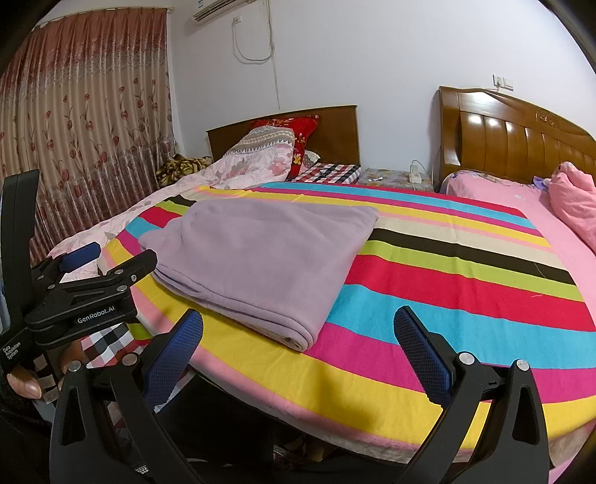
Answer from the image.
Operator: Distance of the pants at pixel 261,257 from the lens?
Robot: 10.2in
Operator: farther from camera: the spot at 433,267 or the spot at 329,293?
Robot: The spot at 433,267
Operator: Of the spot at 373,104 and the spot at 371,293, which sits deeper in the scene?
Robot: The spot at 373,104
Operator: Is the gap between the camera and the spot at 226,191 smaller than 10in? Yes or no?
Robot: No
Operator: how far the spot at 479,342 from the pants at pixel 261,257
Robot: 10.0in
